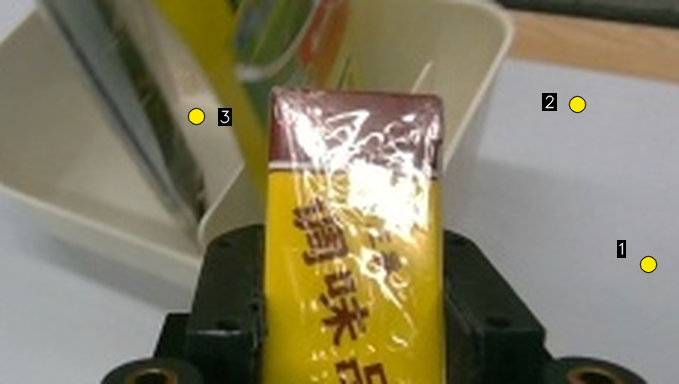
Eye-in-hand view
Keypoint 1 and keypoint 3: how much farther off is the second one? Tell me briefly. The depth of keypoint 3 exceeds that of keypoint 1 by 8.9 cm.
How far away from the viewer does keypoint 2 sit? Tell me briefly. Keypoint 2 sits 36.4 cm from the camera.
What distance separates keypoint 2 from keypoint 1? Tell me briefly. From keypoint 2 to keypoint 1 it is 10.4 cm.
